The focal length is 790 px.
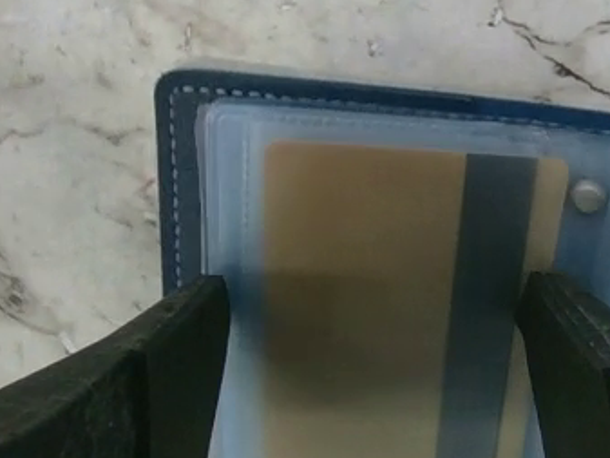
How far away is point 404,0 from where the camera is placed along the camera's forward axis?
0.437 feet

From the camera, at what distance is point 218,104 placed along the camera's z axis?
0.477 feet

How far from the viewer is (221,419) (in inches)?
6.69

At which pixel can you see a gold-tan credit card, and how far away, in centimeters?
[357, 277], 15.0 centimeters

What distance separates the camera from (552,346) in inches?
4.92

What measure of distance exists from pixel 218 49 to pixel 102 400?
75 millimetres

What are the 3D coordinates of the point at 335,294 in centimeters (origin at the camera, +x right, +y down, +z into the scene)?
(0.6, 1.2, 15.2)

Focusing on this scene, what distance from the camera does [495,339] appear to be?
15.0 centimetres

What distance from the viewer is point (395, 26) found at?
0.445 feet

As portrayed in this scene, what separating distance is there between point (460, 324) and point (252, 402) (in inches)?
1.85

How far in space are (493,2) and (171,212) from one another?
0.074 metres

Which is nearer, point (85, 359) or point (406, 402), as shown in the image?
point (85, 359)

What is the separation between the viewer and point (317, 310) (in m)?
0.154

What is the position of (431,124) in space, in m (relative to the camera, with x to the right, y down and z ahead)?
(0.023, -0.019, 0.136)

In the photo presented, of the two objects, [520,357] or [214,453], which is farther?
[214,453]

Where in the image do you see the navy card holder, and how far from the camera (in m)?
(174, 162), 0.155 m

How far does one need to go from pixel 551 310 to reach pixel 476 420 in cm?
4.1

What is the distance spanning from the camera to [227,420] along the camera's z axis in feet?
0.557

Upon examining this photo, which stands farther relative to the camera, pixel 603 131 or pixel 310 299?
pixel 310 299
